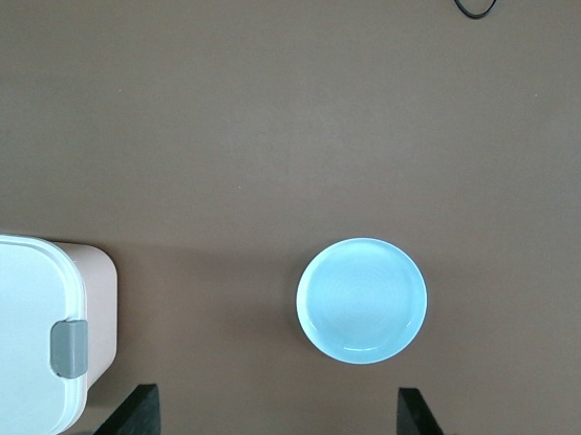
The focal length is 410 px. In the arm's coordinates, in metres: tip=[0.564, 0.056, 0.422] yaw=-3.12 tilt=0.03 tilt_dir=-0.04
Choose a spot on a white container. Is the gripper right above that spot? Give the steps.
White container: at (44, 297)
Going straight down, the gripper lands at: (308, 256)
Offset right in the picture: about -0.287 m
Offset up in the picture: about -0.022 m
Picture right, in the arm's axes = (cos(yaw), sin(yaw)) = (cos(-3.12), sin(-3.12)) = (-1.000, -0.022)
Picture up, in the arm's axes = (-sin(yaw), cos(yaw)) = (0.022, -1.000)
Move = offset right * picture right + offset up * picture up = -0.287 * (-1.000, -0.022) + (-0.022) * (0.022, -1.000) = (0.287, 0.028) m
Goal = tip + move = (0.564, 0.056) + (0.287, 0.028) = (0.851, 0.084) m
Distance to move = sqrt(0.287^2 + 0.028^2) = 0.288 m
Lined up (within 0.02 m)? 0.288 >= 0.02, so no
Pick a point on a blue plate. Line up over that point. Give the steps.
Blue plate: at (361, 291)
Going straight down, the gripper lands at: (308, 256)
Offset right in the picture: about 0.075 m
Offset up in the picture: about -0.051 m
Picture right, in the arm's axes = (cos(yaw), sin(yaw)) = (cos(-3.12), sin(-3.12)) = (-1.000, -0.022)
Picture up, in the arm's axes = (-sin(yaw), cos(yaw)) = (0.022, -1.000)
Move = offset right * picture right + offset up * picture up = 0.075 * (-1.000, -0.022) + (-0.051) * (0.022, -1.000) = (-0.076, 0.049) m
Goal = tip + move = (0.564, 0.056) + (-0.076, 0.049) = (0.488, 0.105) m
Distance to move = sqrt((-0.076)^2 + 0.049^2) = 0.090 m
Already lined up (within 0.02 m)? 0.090 >= 0.02, so no
